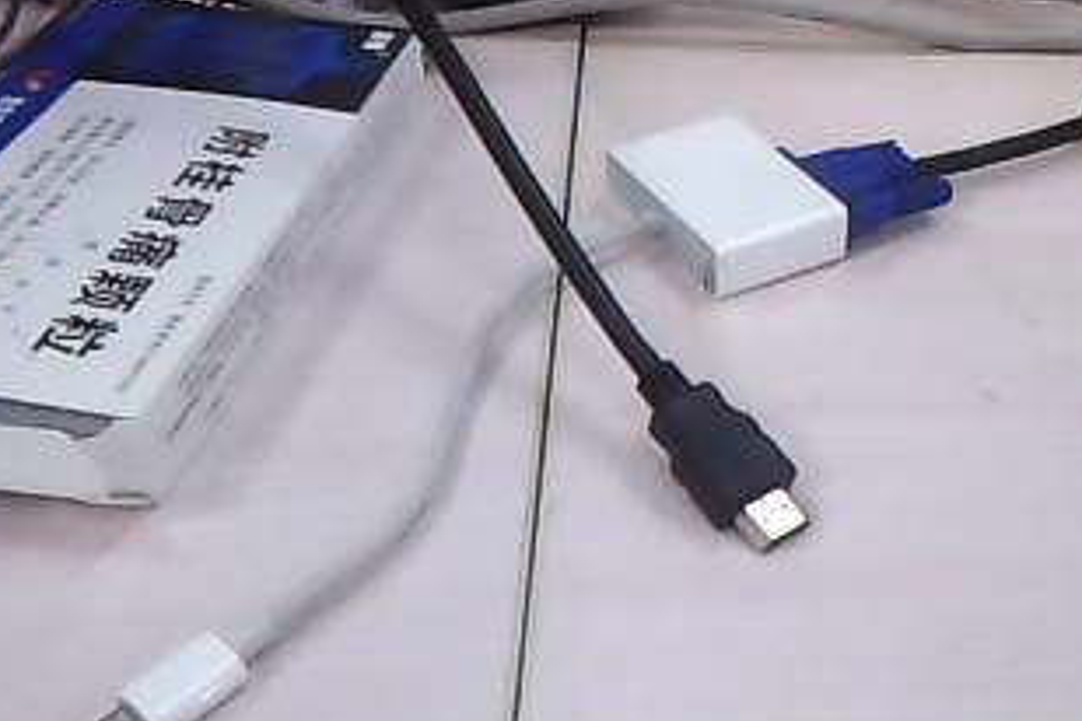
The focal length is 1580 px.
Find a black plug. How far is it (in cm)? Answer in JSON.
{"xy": [737, 470], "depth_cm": 32.1}
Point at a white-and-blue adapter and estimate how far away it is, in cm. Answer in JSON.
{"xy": [754, 197], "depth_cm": 40.0}
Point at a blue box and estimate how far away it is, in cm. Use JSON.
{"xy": [57, 243], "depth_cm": 36.1}
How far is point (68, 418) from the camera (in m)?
0.315
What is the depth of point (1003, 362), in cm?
37.5
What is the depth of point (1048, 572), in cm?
32.0
